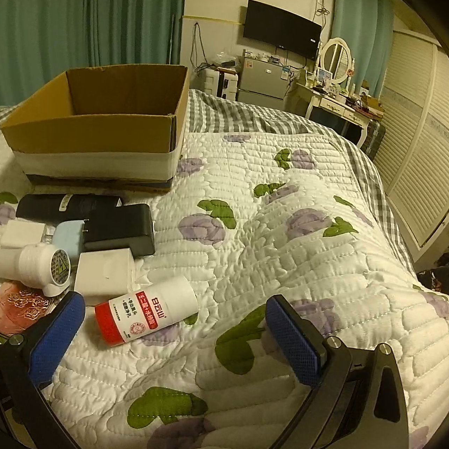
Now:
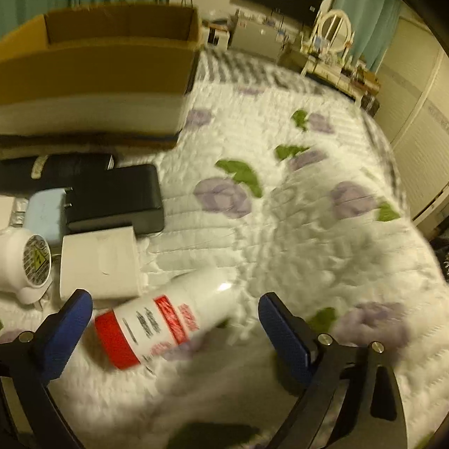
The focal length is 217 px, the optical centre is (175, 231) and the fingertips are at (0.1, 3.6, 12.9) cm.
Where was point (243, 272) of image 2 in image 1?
[211, 285]
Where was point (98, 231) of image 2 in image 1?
[104, 250]
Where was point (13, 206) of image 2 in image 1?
[43, 231]
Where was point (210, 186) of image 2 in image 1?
[191, 221]
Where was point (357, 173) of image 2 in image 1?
[321, 201]
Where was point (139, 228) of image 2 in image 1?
[136, 251]
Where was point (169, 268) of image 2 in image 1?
[156, 280]
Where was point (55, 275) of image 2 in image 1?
[72, 281]
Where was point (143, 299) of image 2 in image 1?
[129, 294]
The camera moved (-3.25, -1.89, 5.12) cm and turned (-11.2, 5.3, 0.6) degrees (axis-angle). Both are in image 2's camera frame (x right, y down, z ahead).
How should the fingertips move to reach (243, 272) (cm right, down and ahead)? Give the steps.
In image 1: (211, 285)
Lens distortion: small
Corrected for the turn = (211, 285) rotated by (11.2, -5.3, -0.6) degrees = (190, 241)
Disparity in x = 190 - 243 = -53 px
Pixels from centre = 190 - 175 = 15 px
Depth = (focal length * move right - pixels from centre * move ahead) / disparity = (217 * (-3.25) - 15 * 5.12) / (-53) = (-705.25 - 76.8) / (-53) = -782.05 / (-53) = 14.8 cm
Right of the camera: about 4.8 cm
Down from the camera: about 2.9 cm
From the fingertips = (right, down, depth) - fingertips = (4.8, 2.9, 14.8) - (0.1, 3.6, 12.9) = (4.7, -0.7, 1.9) cm
Is that point where the fingertips would close? no
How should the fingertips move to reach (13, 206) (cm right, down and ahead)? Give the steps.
In image 1: (43, 231)
Lens distortion: too large to triangulate
Depth: about 14.6 cm
Right of the camera: about -13.9 cm
Down from the camera: about -2.1 cm
From the fingertips = (right, down, depth) - fingertips = (-13.9, -2.1, 14.6) - (0.1, 3.6, 12.9) = (-14.0, -5.7, 1.7) cm
Is that point where the fingertips would close? no
